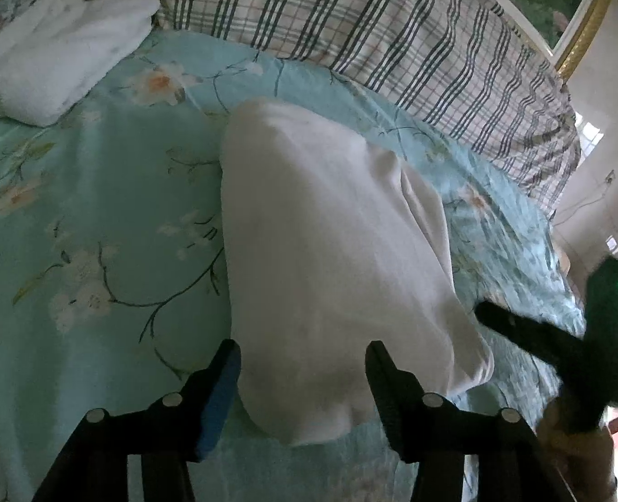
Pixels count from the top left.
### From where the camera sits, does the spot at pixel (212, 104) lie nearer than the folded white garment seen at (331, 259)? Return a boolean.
false

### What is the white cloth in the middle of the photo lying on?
The white cloth is lying on a blue-green floral sheet.

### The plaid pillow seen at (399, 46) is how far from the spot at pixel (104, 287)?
576 millimeters

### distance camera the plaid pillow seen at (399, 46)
407 millimeters

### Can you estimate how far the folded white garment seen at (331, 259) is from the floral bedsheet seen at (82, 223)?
182 millimeters

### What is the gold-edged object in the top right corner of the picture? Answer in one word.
Frame

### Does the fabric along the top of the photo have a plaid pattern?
Yes, it is plaid.

